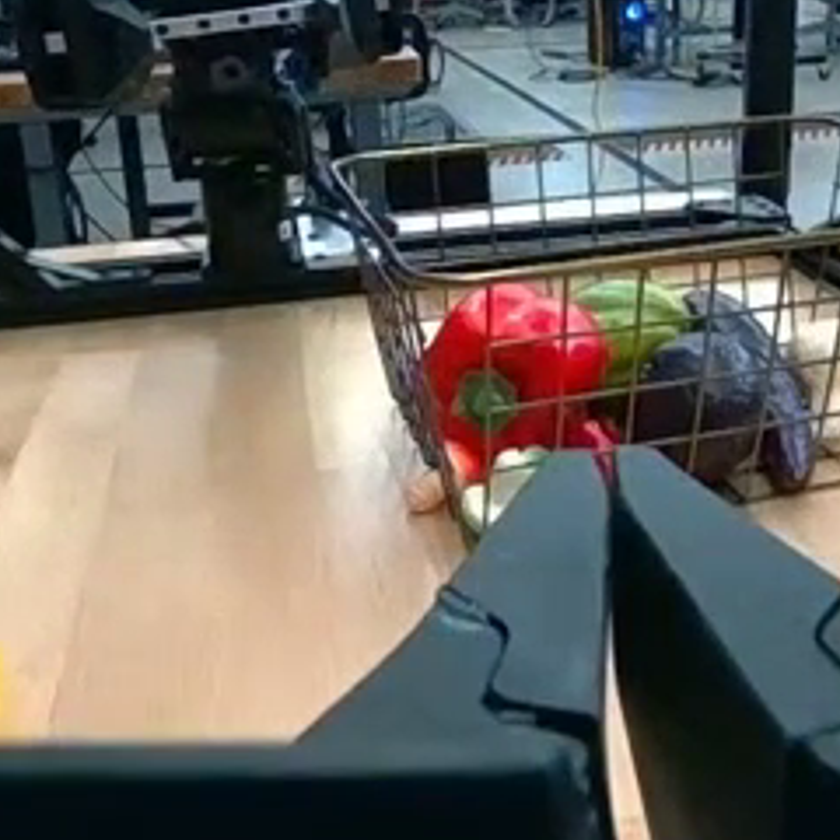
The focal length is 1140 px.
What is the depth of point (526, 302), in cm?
51.3
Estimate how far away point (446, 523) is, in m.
0.470
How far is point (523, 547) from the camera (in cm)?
8.3
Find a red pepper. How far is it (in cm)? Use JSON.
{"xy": [516, 355], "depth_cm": 48.0}
